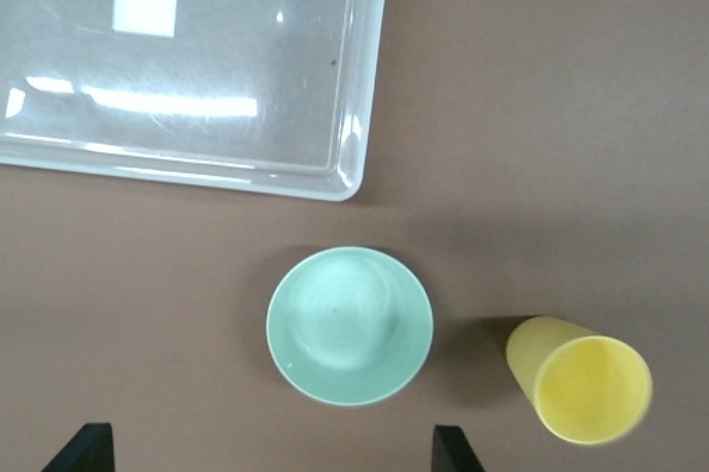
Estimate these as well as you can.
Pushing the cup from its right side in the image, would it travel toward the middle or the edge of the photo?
The middle.
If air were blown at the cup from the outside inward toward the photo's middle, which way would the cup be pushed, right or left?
Left.
